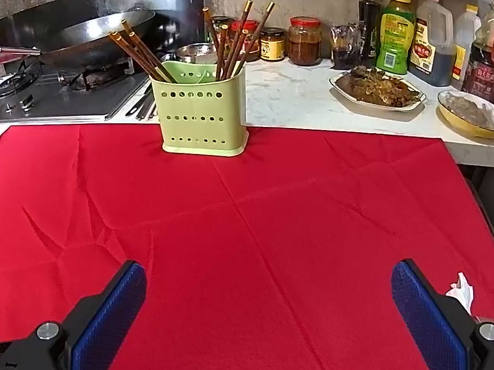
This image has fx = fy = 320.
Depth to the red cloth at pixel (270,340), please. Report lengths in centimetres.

Roughly 28.6 centimetres from the viewpoint.

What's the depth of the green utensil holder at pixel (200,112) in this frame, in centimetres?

The camera is 47.3 centimetres from the green utensil holder at pixel (200,112).

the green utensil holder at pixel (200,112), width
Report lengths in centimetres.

Approximately 14.0 centimetres.

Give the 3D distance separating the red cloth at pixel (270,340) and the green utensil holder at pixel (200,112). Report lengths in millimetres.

approx 335 millimetres

